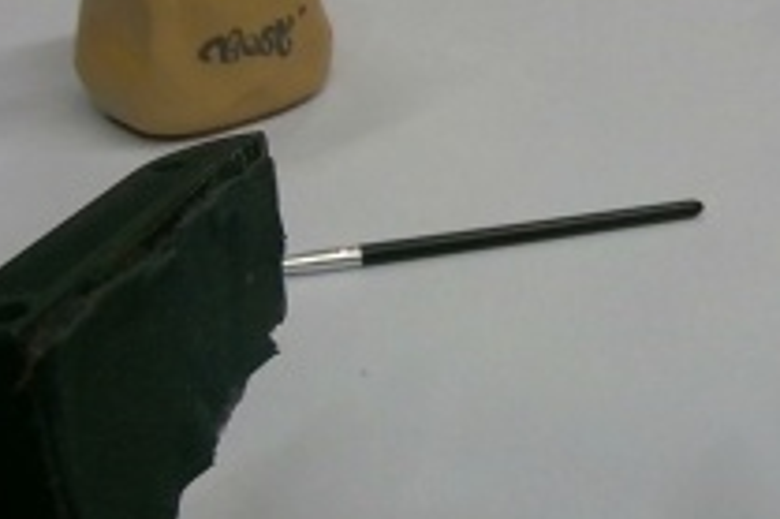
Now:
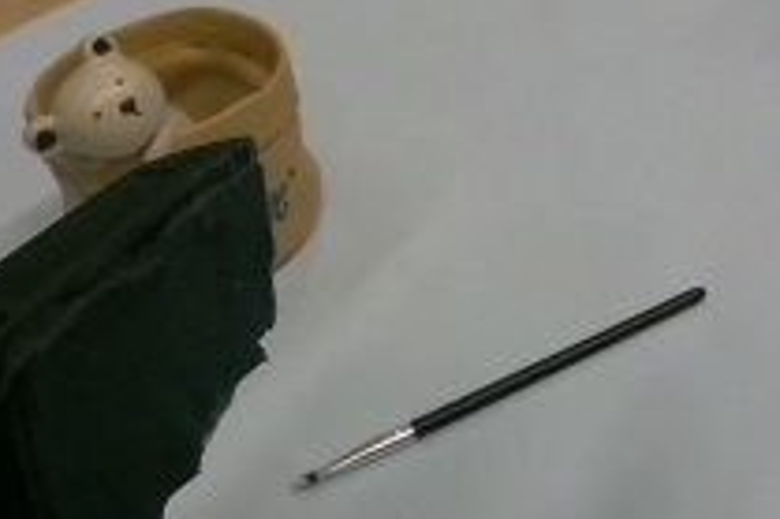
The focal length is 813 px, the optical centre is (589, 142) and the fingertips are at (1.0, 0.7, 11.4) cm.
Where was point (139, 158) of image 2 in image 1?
out of view
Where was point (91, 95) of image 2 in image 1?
out of view
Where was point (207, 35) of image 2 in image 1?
out of view
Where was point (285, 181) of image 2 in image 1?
[293, 15]
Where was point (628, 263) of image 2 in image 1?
[626, 172]
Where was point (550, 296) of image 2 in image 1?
[537, 182]
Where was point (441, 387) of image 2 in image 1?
[401, 230]
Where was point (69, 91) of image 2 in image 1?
out of view
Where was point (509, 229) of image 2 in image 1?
[509, 127]
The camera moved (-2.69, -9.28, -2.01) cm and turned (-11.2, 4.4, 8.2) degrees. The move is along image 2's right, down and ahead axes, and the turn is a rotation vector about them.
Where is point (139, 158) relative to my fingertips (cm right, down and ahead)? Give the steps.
In image 1: out of view, so can't triangulate
Estimated depth ~ 22.6 cm
Right of the camera = (x - centre x) * depth / focal length = (139 - 589) * 22.6 / 813 = -12.5 cm
Down from the camera = (y - centre y) * depth / focal length = (158 - 142) * 22.6 / 813 = 0.4 cm
Offset = (right, down, depth) - fingertips = (-12.5, 0.4, 22.6) - (1.0, 0.7, 11.4) = (-13.5, -0.3, 11.2) cm
Between the fingers? no
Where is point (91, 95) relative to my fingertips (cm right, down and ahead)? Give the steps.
In image 1: out of view, so can't triangulate
Estimated depth ~ 21.1 cm
Right of the camera ~ -13.1 cm
Down from the camera ~ -1.2 cm
Offset = (right, down, depth) - fingertips = (-13.1, -1.2, 21.1) - (1.0, 0.7, 11.4) = (-14.1, -1.9, 9.7) cm
Between the fingers? no
